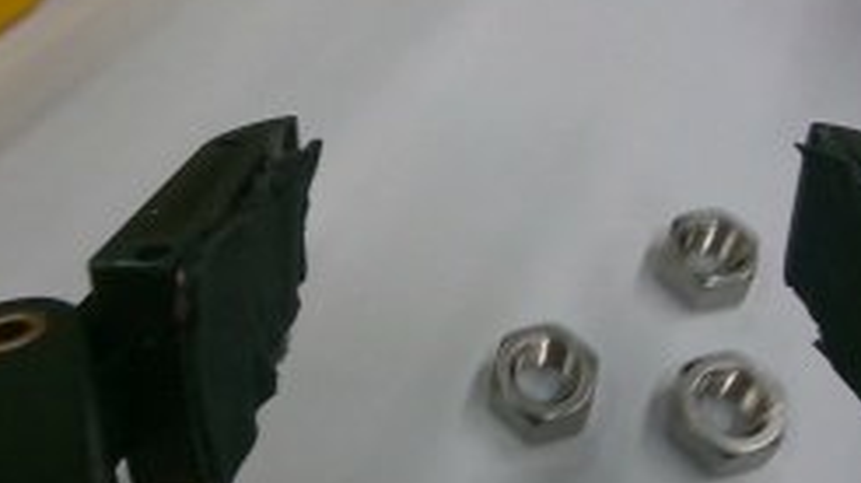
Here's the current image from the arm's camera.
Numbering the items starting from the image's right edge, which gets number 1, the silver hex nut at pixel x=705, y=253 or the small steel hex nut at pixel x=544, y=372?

The silver hex nut.

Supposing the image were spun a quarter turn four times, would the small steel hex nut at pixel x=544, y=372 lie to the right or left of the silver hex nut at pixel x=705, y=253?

Left.

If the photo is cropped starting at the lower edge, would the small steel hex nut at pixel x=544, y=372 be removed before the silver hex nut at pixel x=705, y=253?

Yes.

